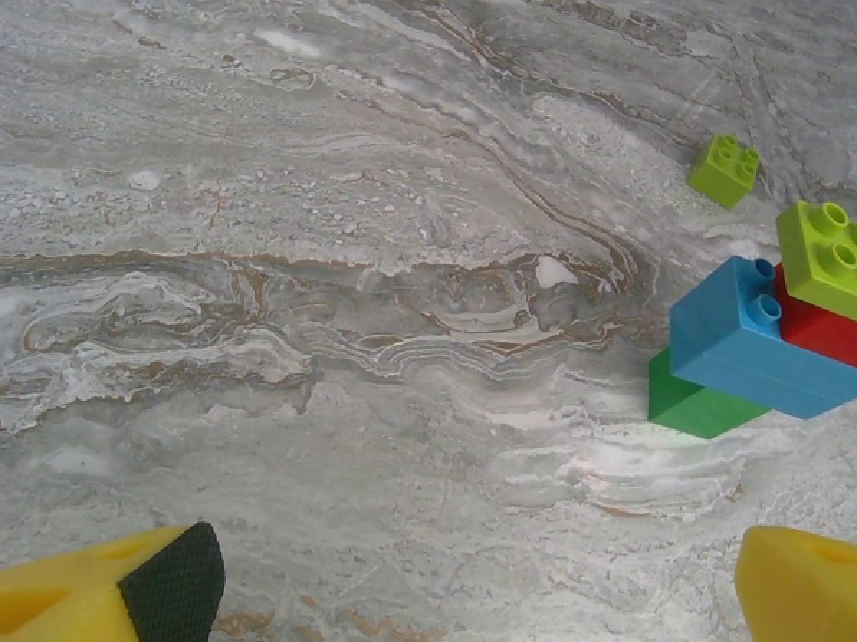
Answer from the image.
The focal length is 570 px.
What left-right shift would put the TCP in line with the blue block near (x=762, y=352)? Roughly 98mm to the right.
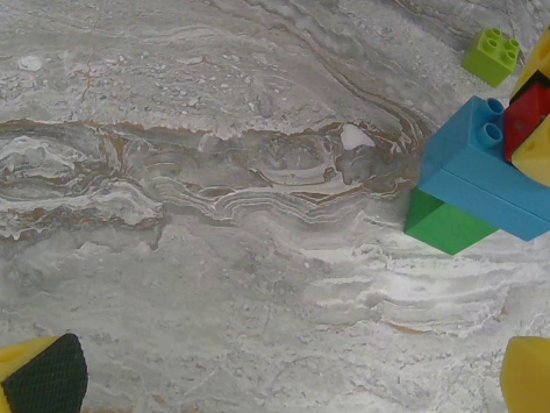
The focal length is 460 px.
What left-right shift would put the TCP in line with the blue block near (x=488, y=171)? Roughly 85mm to the right.
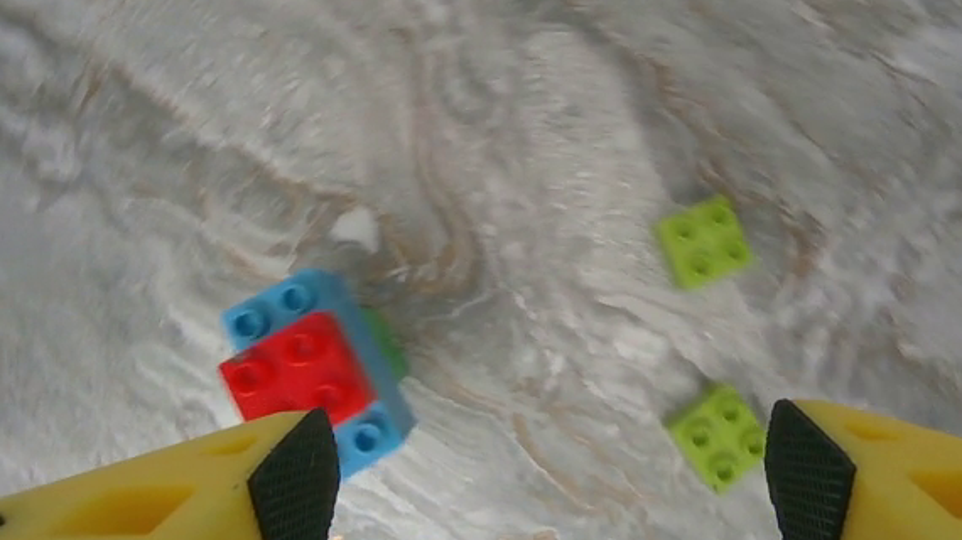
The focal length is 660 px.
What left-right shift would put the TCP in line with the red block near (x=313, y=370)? Roughly 66mm to the left.
